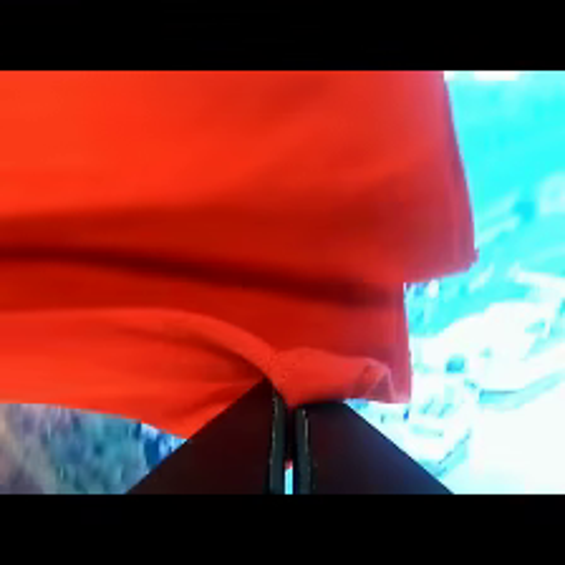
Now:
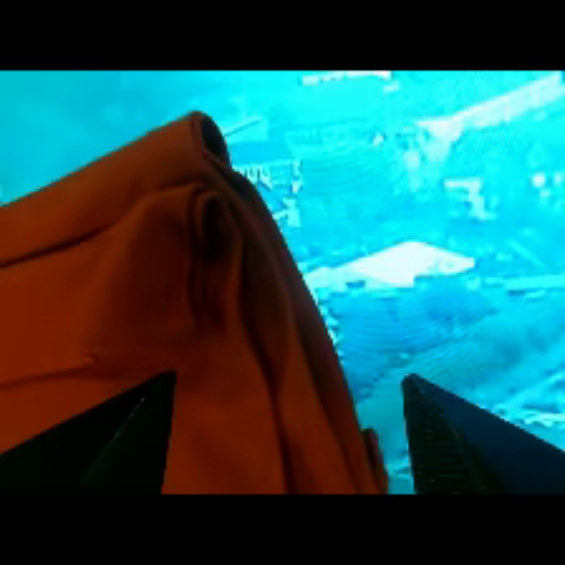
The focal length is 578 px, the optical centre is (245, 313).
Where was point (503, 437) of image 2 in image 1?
on the gripper
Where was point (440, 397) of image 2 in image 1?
on the gripper
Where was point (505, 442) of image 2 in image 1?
on the gripper
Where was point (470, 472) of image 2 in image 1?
on the gripper
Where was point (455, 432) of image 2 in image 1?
on the gripper
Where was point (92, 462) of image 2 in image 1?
on the gripper
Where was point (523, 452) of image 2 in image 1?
on the gripper
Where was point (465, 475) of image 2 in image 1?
on the gripper
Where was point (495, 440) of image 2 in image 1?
on the gripper
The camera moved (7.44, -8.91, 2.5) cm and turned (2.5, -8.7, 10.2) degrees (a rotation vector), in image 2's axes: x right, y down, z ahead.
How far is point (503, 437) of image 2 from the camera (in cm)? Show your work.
Same point in image 1: it moves with the camera, so can't triangulate
Estimated depth ≈ 12.7 cm
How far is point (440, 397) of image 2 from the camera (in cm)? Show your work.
Same point in image 1: it moves with the camera, so can't triangulate
Estimated depth ≈ 15.7 cm
